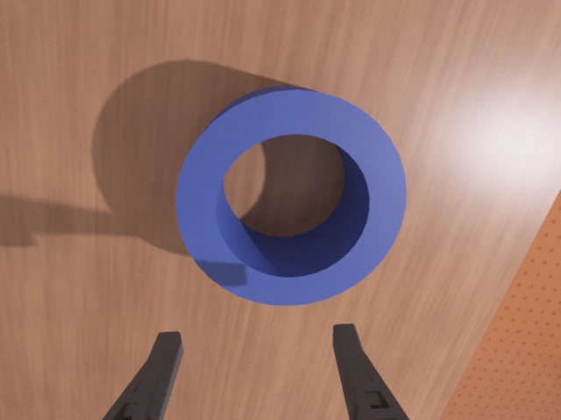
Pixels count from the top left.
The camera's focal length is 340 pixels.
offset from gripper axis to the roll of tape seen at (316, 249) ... right by 0.033 meters, up by 0.008 meters
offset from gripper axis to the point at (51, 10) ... left by 0.101 meters, up by 0.134 meters
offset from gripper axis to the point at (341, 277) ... right by 0.044 meters, up by 0.003 meters
